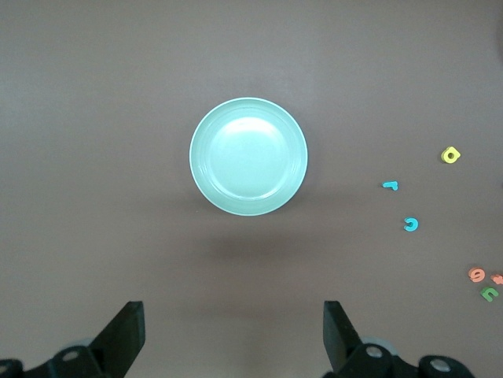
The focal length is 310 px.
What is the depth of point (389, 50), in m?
0.498
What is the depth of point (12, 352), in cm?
61.6
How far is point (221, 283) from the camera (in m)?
0.579
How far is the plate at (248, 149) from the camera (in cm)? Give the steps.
True size ≈ 19.8 cm
Edge pixels: (189, 156), (307, 156)
Size in the image = 307 − 189 = 118 px
Depth = focal length × true size ÷ size in the image = 310 × 19.8 ÷ 118 = 52.0 cm
